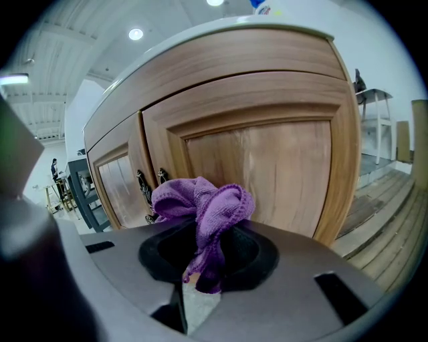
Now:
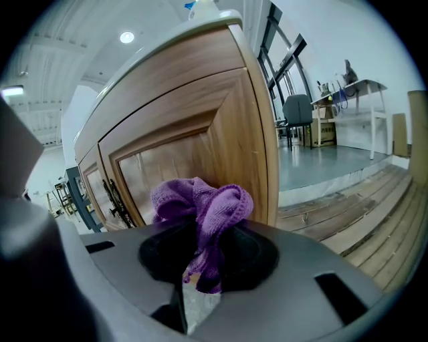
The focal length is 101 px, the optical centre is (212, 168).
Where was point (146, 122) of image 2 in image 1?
[275, 90]
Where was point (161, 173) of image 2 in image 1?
[279, 157]
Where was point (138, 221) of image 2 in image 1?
hidden
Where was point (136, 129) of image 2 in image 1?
[257, 93]
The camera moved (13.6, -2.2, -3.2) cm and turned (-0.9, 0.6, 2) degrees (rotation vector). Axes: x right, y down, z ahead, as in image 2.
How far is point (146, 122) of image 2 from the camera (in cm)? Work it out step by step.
Match in image 1: (275, 90)
Lens distortion: too large to triangulate
Depth by eye ≈ 10.3 cm
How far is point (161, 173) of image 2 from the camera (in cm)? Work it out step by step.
Match in image 1: (279, 157)
Lens distortion: too large to triangulate
Depth by eye ≈ 12.7 cm
